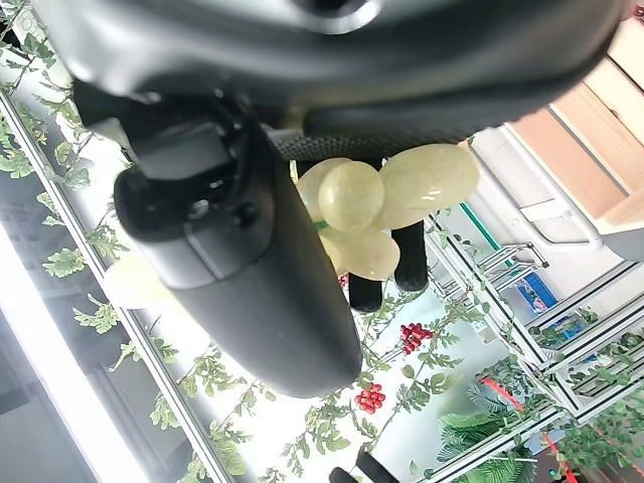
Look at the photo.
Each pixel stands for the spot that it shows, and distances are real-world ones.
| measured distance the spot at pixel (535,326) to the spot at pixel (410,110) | 44.1 in |
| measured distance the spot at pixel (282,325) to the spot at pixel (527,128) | 22.9 in |
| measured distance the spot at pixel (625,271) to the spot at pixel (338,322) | 54.1 in |
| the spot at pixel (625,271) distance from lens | 39.0 in |
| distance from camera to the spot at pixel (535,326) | 36.4 in |
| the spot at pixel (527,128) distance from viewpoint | 19.0 in |
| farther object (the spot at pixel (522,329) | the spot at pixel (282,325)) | The spot at pixel (522,329) |
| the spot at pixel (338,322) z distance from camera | 2.9 in |
